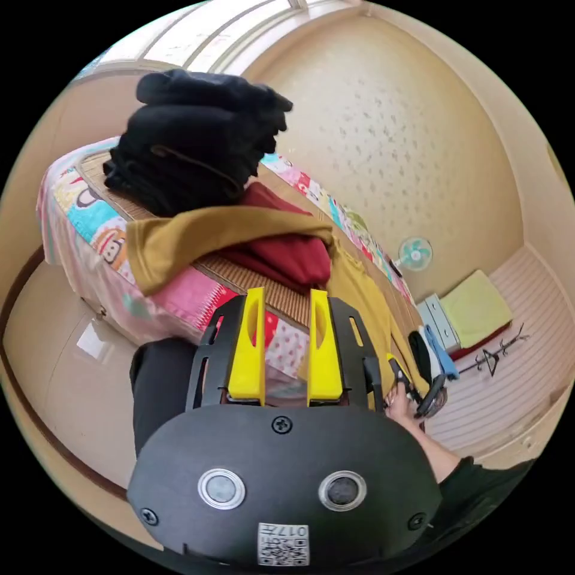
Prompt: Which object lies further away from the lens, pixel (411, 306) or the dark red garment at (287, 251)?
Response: Pixel (411, 306)

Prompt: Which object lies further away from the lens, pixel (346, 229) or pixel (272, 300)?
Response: Pixel (346, 229)

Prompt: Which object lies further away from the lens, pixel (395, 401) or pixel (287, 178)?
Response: Pixel (287, 178)

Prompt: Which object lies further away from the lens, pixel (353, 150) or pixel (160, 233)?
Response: Pixel (353, 150)

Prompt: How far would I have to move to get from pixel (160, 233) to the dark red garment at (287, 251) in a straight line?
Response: ~0.220 m

